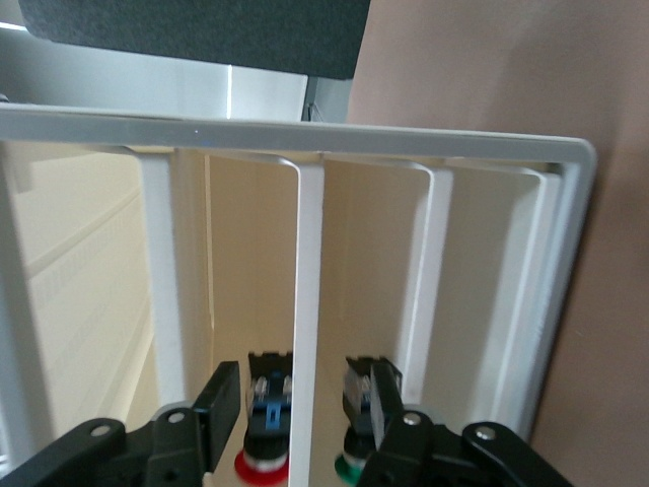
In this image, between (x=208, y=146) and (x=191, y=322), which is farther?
(x=191, y=322)

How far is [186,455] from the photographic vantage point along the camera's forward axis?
0.299 ft

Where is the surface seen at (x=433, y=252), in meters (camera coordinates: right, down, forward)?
(0.056, 0.002, 0.207)

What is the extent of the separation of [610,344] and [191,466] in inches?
8.54

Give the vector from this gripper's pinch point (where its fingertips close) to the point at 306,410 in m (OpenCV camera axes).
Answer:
(-0.001, 0.023, 0.041)

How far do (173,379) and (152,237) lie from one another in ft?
0.228

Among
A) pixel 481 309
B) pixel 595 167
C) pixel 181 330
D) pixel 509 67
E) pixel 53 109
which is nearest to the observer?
pixel 53 109

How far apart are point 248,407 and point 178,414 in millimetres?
126

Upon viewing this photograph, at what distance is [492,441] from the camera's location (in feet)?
0.338

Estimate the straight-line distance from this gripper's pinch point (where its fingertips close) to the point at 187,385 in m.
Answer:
0.064

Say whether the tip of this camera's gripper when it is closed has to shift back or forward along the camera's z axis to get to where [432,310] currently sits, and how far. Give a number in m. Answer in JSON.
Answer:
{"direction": "forward", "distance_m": 0.052}

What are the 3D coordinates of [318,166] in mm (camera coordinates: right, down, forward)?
(-4, -35, 172)

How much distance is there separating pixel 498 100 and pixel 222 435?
0.286 meters

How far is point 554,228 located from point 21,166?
0.881ft

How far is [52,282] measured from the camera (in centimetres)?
20.5

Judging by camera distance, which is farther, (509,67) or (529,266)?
(509,67)

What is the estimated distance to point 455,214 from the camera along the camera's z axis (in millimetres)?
230

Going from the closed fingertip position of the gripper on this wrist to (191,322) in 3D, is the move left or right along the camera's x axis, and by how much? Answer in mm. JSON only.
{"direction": "left", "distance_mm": 59}

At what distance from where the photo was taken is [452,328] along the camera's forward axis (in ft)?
0.855

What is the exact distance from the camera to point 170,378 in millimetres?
186

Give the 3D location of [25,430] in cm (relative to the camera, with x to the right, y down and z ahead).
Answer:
(-13.9, 8.4, 17.9)

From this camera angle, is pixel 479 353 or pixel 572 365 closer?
pixel 572 365

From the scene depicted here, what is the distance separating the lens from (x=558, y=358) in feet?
0.784

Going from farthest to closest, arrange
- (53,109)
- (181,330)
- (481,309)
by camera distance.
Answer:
(481,309), (181,330), (53,109)

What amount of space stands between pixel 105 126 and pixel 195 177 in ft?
0.350

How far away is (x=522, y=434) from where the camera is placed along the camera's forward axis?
252 mm

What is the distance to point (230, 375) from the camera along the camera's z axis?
0.486 ft
